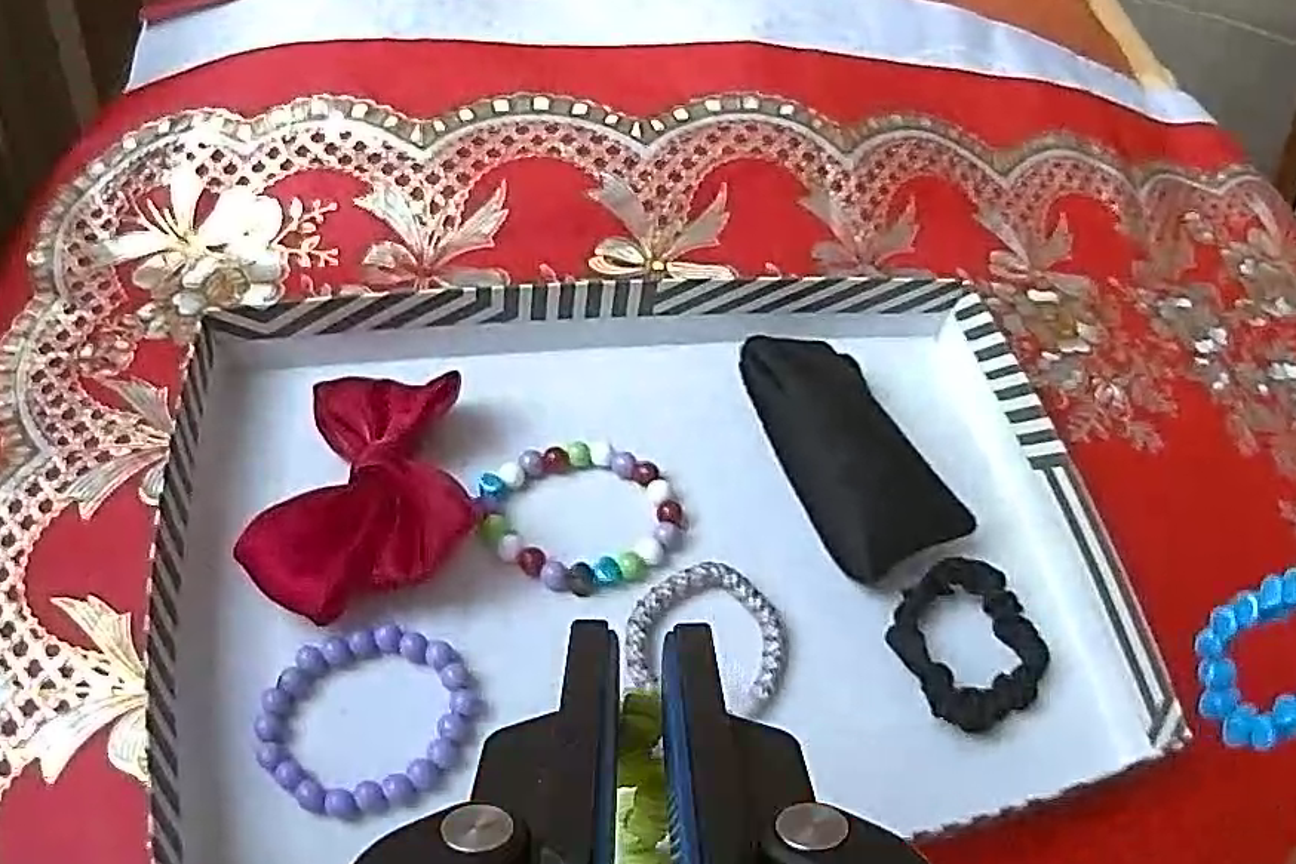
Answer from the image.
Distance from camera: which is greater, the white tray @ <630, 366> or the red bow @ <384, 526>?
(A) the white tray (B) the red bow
A
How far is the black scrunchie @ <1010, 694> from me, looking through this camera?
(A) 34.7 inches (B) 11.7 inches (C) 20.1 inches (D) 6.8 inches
B
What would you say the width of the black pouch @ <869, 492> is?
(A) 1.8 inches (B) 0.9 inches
A
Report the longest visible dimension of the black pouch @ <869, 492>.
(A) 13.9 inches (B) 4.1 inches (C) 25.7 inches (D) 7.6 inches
B
